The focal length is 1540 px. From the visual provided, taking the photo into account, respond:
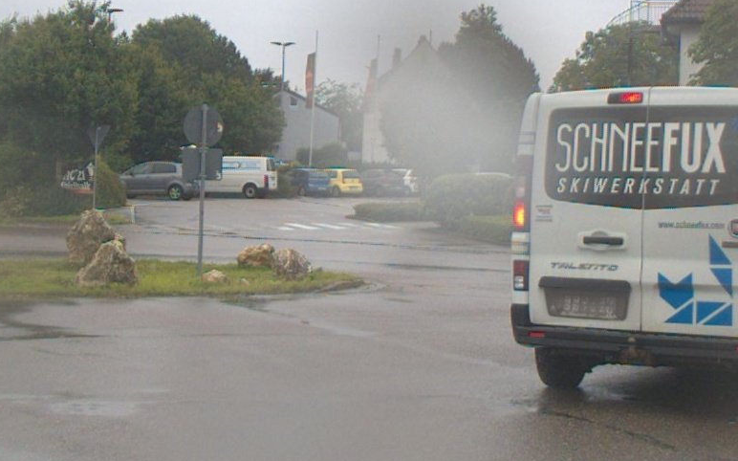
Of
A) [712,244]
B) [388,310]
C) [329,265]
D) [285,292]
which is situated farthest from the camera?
[329,265]

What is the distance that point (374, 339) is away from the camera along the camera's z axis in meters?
13.5

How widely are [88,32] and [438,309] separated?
32.7m

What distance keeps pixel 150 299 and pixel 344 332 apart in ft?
14.8

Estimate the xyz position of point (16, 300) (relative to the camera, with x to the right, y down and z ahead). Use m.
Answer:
(-3.98, 0.76, 17.23)

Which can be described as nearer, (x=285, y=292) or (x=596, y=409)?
(x=596, y=409)

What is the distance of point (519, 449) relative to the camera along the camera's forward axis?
8616mm

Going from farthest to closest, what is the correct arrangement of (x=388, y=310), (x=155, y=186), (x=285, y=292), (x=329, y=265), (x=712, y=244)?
(x=155, y=186), (x=329, y=265), (x=285, y=292), (x=388, y=310), (x=712, y=244)

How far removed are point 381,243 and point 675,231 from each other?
1101 inches

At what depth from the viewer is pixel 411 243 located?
123ft

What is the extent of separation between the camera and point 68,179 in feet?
155

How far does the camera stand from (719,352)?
9437 millimetres

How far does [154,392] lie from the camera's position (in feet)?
32.6

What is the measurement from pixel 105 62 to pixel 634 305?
38468 millimetres

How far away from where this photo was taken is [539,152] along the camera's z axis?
1018 cm

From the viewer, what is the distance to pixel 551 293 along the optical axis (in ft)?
32.8

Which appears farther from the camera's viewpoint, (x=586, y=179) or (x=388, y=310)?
(x=388, y=310)

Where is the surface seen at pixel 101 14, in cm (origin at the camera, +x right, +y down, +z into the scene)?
(-841, -647, 4792)

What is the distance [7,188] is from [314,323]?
3524 centimetres

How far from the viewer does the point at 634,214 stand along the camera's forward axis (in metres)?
9.82

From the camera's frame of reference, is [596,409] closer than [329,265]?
Yes

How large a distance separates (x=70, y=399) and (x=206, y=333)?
4.26 meters

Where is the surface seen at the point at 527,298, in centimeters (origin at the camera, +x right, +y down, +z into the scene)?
(101, 41, 1011)
